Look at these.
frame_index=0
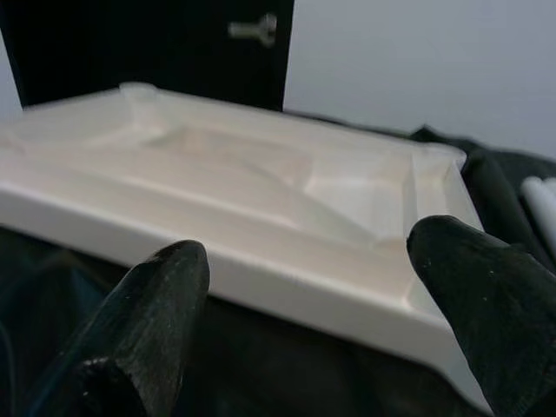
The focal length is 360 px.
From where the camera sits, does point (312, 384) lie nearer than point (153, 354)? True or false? False
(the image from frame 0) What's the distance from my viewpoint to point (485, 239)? Roughly 3.1 in from the viewpoint.
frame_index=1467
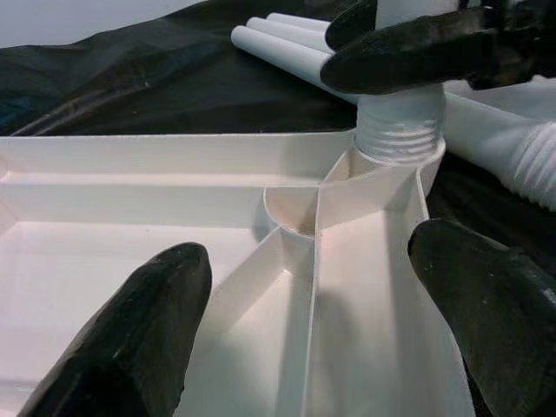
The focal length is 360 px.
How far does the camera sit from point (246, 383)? Point (246, 383) sits about 5.8 in away.
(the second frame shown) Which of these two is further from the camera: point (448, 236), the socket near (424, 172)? The socket near (424, 172) is further.
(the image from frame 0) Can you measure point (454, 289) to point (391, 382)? About 4.9 in, straight-line.
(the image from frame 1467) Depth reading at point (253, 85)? About 13.6 in from the camera.
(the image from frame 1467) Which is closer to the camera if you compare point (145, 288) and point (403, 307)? The closer one is point (145, 288).
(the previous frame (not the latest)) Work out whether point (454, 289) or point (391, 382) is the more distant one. I think point (391, 382).
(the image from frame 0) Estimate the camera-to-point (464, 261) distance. Maybe 3.1 in.
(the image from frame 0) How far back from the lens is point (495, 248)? I'd say 2.9 in.
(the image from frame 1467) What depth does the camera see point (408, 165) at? Its depth is about 7.5 in.
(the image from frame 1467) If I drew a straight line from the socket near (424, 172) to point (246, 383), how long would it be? Best guess: 5.5 in.
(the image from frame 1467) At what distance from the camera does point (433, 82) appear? About 6.0 in from the camera.
